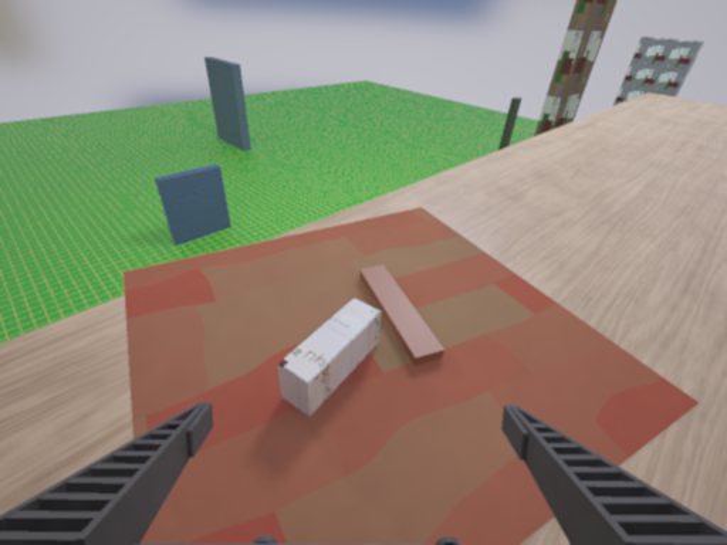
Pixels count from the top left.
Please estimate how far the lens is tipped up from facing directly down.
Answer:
approximately 54 degrees
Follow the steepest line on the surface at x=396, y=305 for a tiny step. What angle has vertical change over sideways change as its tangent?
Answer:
approximately 0 degrees
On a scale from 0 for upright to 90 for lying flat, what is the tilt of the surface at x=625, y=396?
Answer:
approximately 90 degrees
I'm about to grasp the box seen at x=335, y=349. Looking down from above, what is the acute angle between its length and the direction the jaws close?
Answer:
approximately 55 degrees
